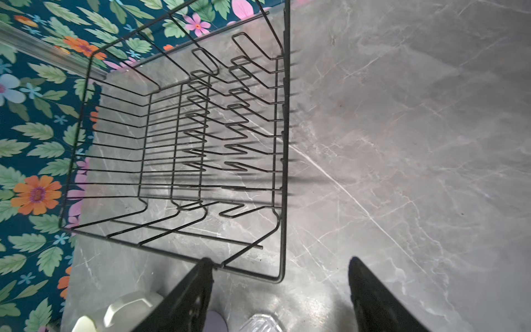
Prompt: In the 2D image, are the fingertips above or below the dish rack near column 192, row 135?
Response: below

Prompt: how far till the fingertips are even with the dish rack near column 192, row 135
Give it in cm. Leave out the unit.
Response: 30.9

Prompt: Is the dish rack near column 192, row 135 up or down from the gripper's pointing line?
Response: down

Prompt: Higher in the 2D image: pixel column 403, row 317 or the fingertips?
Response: the fingertips

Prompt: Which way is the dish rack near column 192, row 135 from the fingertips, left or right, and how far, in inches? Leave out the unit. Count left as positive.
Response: 6.9

